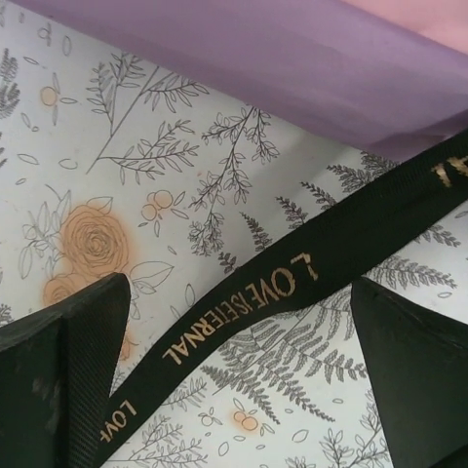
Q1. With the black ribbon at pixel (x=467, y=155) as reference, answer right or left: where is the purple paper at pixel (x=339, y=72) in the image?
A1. Left.

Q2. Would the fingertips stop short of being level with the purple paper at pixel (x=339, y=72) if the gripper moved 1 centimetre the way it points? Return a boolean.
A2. True

